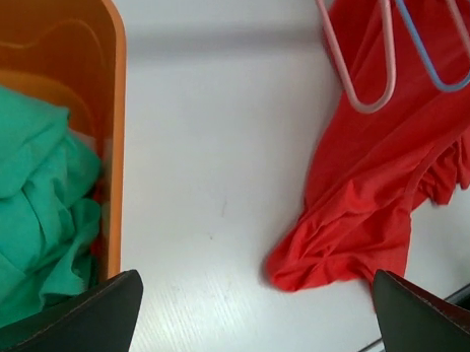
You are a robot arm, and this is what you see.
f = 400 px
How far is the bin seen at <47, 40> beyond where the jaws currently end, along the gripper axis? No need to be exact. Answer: 30 cm.
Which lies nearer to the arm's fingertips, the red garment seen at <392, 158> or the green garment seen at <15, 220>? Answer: The green garment.
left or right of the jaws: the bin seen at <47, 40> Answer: Left.
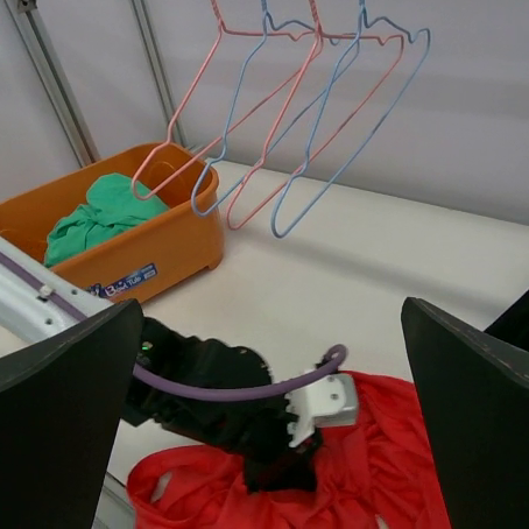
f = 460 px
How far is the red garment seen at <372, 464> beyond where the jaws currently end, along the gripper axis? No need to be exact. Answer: 5 cm.
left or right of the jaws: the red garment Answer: Right.
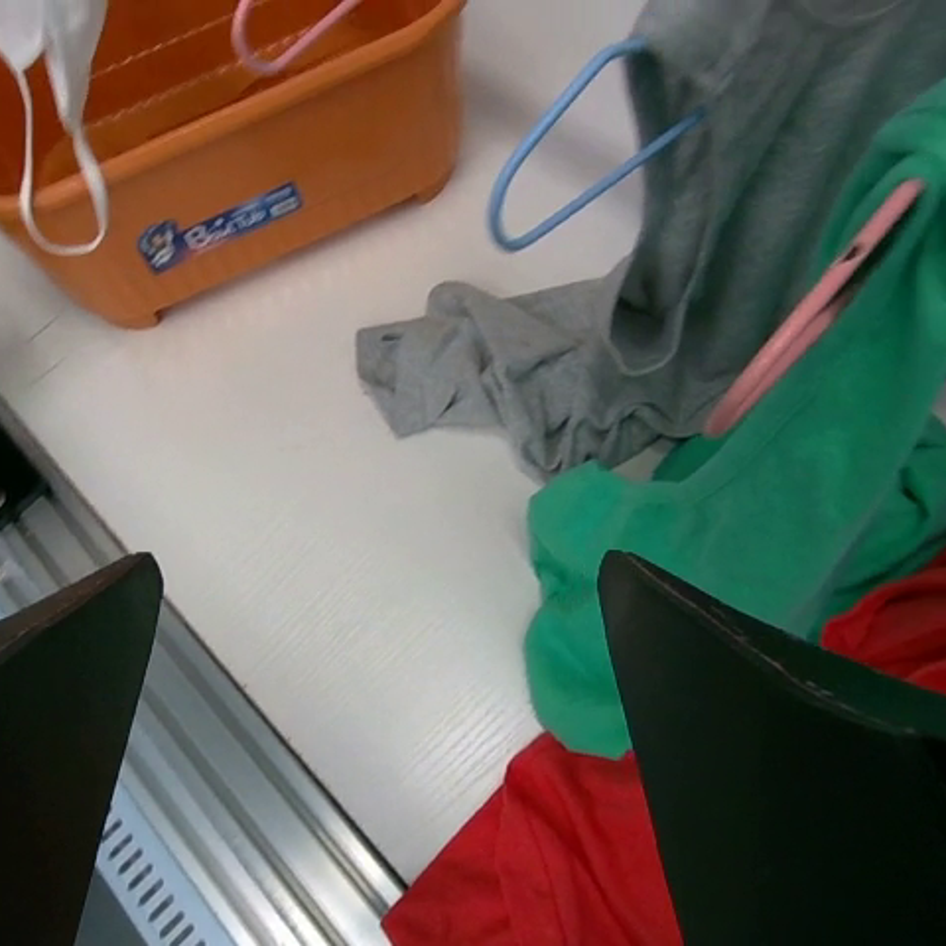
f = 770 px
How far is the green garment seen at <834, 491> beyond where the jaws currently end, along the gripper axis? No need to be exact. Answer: 6 cm.
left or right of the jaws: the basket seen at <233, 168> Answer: Left.
